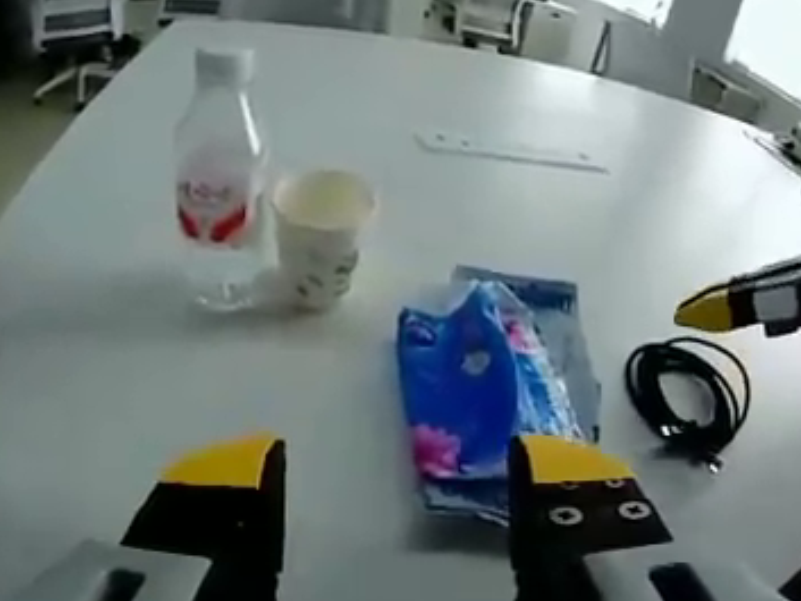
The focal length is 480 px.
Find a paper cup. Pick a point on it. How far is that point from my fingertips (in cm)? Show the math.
Where the fingertips would meet: at (388, 417), depth ≈ 12.4 cm
Paper cup: at (325, 207), depth ≈ 31.8 cm
Ahead = object depth - fingertip depth = 31.8 - 12.4 = 19.4 cm
Right of the fingertips ≈ -4.6 cm
Down from the fingertips ≈ -6.7 cm
Straight-line distance = sqrt(ahead^2 + right^2 + down^2) = sqrt(19.4^2 + (-4.6)^2 + (-6.7)^2) = 21.0 cm
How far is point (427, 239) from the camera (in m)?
0.421
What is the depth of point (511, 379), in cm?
26.0
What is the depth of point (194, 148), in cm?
23.9
